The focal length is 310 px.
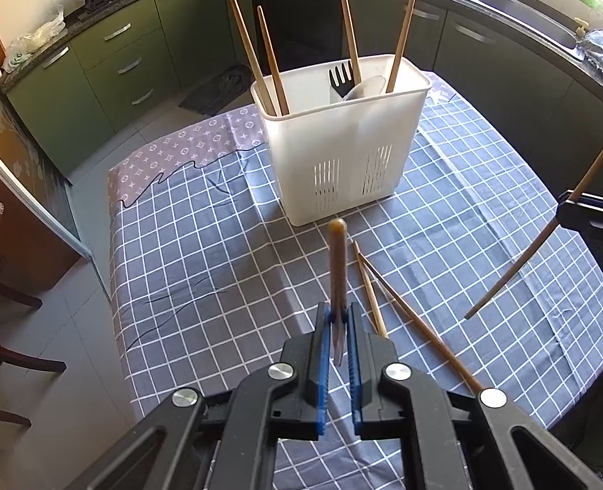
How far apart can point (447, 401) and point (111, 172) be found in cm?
53.8

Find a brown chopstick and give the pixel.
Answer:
(338,261)

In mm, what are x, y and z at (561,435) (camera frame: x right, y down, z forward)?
(274, 215, 190)

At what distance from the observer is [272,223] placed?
0.346 m

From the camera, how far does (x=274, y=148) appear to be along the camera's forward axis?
0.759ft

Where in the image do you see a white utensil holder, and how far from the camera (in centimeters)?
(344, 152), 25.3 centimeters

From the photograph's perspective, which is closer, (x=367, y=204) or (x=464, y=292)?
(x=464, y=292)

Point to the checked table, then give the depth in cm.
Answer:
(191, 261), 33.3 cm

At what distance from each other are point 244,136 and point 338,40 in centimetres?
90.0

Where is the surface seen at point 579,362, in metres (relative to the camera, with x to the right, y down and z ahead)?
(0.321, 0.145, 0.227)

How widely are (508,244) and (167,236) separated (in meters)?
0.416

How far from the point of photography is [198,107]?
1.594 m

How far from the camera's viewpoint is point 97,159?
1469mm

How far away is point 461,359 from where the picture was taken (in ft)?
0.843

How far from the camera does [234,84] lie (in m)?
1.660

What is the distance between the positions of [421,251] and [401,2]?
854 millimetres

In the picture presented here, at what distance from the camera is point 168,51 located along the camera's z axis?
1.321m

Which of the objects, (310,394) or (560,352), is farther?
(560,352)

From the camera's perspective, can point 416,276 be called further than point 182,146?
No

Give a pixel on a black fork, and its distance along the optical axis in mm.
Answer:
(340, 76), 243 mm

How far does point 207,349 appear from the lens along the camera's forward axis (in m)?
0.285
